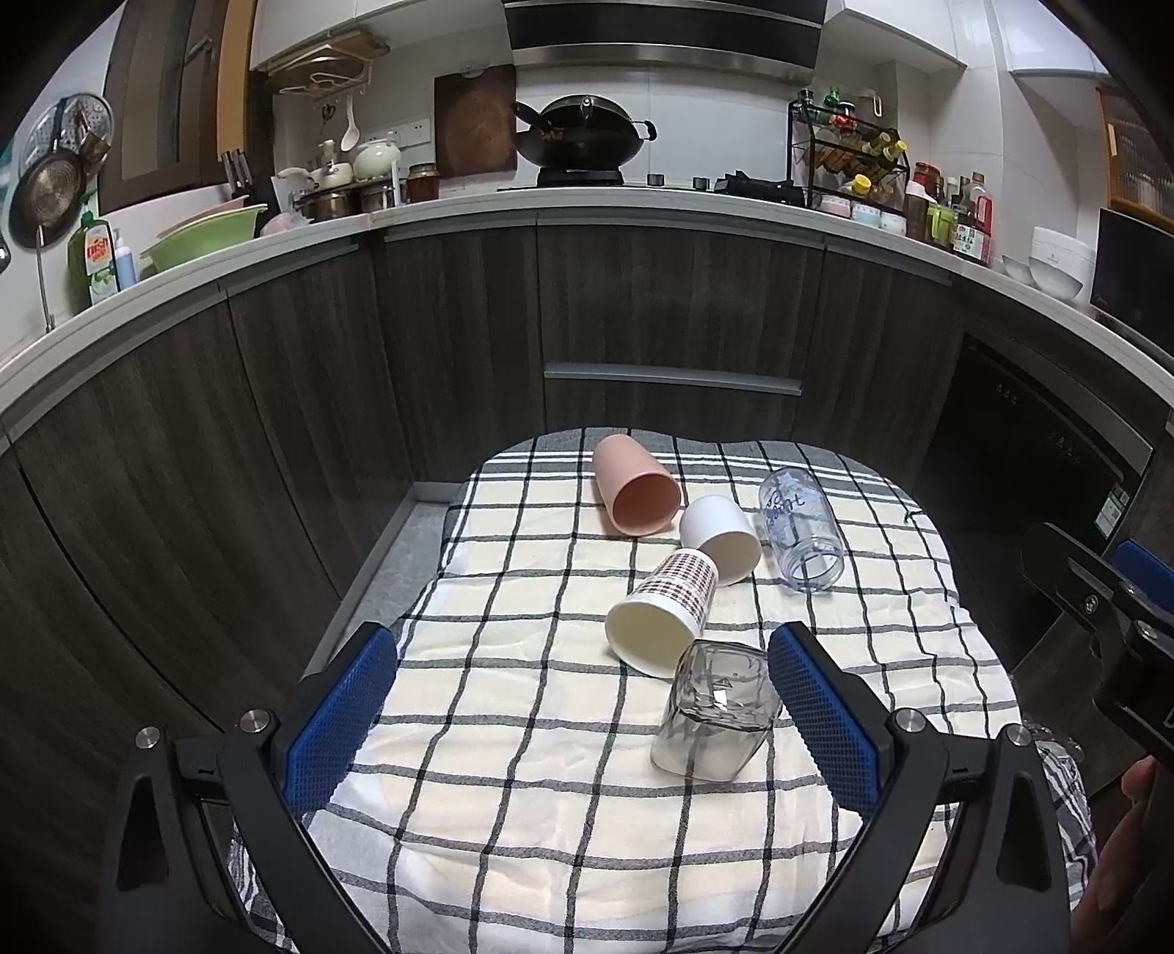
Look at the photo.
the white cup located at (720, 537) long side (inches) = 3
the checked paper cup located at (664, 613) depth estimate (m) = 0.29
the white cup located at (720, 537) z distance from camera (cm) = 36
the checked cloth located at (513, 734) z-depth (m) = 0.28
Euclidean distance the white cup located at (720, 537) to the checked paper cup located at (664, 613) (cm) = 10
